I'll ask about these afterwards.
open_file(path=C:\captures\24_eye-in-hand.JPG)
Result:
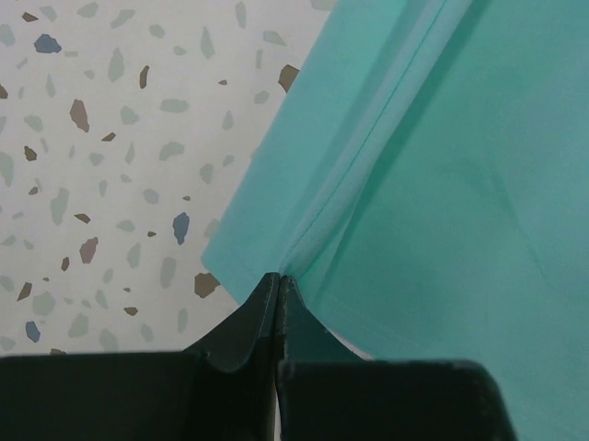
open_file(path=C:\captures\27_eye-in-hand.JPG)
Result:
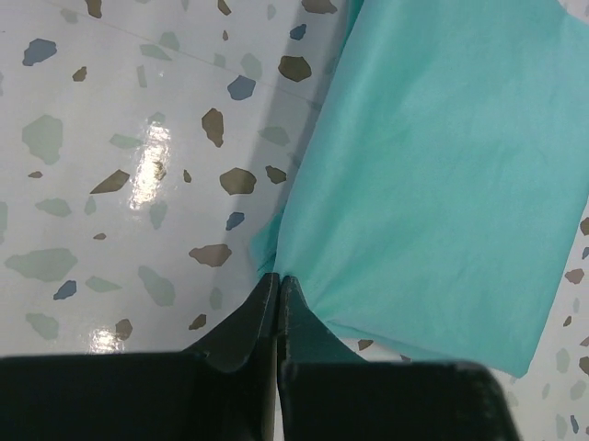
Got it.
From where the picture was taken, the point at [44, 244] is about 6.4 inches away.
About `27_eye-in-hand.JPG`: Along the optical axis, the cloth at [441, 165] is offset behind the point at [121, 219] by 1.6 inches.
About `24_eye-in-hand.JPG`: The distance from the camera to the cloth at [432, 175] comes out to 7.3 inches.
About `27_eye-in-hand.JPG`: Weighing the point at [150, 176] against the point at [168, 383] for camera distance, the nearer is the point at [168, 383].
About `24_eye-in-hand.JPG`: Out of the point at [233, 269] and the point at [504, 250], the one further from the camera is the point at [233, 269].
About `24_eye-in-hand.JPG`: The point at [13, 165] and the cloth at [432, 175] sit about 11.0 inches from each other.
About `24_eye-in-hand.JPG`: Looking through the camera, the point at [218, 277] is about 8.7 inches away.
